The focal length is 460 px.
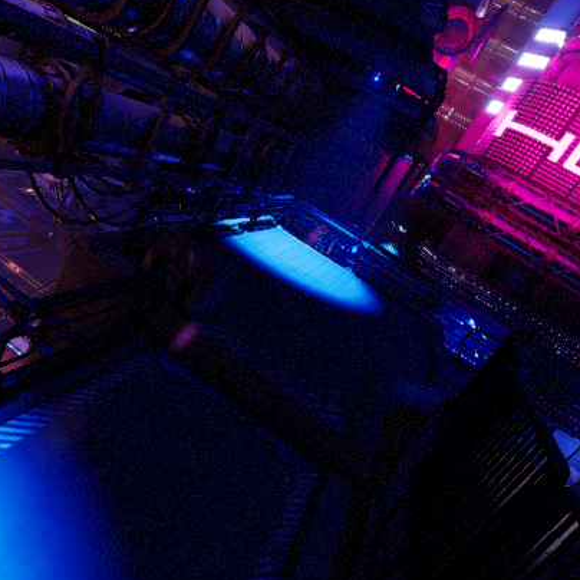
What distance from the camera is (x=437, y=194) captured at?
36210 mm

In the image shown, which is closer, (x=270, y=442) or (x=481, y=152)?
(x=270, y=442)

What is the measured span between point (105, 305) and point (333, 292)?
7.00 meters

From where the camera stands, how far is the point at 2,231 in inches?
1283

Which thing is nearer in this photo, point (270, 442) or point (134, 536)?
point (134, 536)

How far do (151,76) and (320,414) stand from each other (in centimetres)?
708

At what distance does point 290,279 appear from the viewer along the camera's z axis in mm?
11969

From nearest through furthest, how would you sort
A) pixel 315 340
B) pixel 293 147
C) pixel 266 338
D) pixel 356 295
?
pixel 266 338 < pixel 315 340 < pixel 356 295 < pixel 293 147

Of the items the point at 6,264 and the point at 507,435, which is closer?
the point at 507,435

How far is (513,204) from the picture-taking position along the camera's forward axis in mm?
33705

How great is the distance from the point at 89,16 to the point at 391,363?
8985mm

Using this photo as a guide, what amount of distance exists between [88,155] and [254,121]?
5827mm

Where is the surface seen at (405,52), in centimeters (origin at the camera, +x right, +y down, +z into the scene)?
(225, -470, 912)

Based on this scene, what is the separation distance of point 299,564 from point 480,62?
6886 centimetres

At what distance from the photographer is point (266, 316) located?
9.02 metres

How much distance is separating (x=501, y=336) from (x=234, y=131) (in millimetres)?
18584

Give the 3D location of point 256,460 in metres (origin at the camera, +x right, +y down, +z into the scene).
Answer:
(-0.48, 2.31, 6.32)

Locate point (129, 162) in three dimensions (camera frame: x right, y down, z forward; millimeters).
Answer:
(-4204, -3325, 11630)

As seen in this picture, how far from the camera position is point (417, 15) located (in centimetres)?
680

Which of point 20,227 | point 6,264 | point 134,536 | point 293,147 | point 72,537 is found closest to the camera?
point 72,537

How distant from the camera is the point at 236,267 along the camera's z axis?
34.5 ft

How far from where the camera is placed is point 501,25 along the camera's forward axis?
5933 cm

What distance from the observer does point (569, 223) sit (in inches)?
1311
